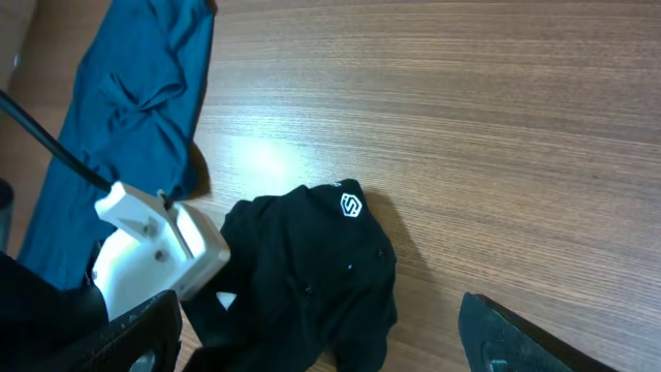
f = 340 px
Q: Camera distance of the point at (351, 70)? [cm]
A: approx. 39.9 cm
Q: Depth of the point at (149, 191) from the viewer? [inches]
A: approx. 18.3 in
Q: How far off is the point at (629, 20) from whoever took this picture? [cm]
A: approx. 30.9 cm
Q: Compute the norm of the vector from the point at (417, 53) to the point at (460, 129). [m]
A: approx. 0.102 m
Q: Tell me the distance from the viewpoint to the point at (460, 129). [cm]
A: approx. 34.4 cm
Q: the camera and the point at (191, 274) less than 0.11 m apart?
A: no
